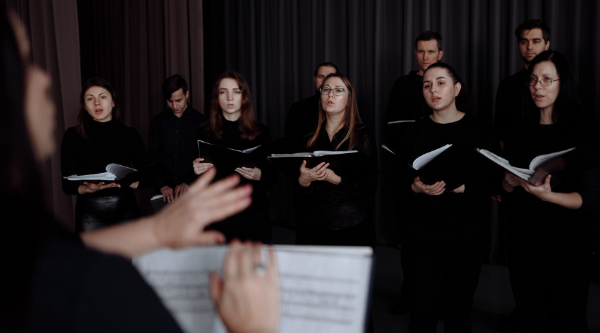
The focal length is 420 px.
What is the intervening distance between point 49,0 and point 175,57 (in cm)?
132

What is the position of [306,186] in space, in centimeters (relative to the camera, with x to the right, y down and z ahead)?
(3, 11, 229)

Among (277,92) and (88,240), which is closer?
(88,240)

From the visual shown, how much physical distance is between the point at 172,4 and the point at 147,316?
16.3 feet

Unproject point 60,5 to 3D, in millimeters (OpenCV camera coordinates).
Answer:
(-2408, -1617, 4246)

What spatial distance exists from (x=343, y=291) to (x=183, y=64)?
4608mm

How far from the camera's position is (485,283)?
3.25 meters

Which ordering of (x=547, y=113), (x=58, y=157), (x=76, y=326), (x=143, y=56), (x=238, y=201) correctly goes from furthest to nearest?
(x=143, y=56), (x=58, y=157), (x=547, y=113), (x=238, y=201), (x=76, y=326)

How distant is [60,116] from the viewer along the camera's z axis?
4.18m

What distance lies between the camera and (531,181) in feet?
5.84

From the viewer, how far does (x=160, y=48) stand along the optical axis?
5012 millimetres

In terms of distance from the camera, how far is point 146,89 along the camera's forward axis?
5.13 metres

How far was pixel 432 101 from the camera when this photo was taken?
2.12 m

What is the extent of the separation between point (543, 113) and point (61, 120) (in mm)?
4136

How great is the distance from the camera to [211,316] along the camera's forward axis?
0.83 m

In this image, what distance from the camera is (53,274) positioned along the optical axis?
529 mm

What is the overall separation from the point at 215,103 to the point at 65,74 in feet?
8.03

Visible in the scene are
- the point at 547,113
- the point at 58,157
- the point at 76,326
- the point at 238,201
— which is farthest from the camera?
the point at 58,157

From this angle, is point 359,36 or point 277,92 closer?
point 359,36

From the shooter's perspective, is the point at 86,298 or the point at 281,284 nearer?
the point at 86,298

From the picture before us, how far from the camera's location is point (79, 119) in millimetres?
2662

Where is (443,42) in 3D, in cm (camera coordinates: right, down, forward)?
(130, -113, 384)

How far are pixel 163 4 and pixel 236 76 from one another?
2.90 meters
